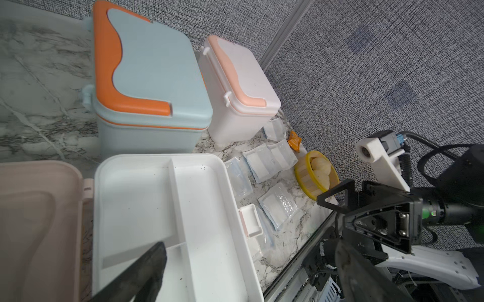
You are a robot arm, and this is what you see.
The camera sees the lid located at (150, 86) at a depth of 9.1 inches.
The physical width of the lid located at (150, 86) comes out to 5.7 inches.
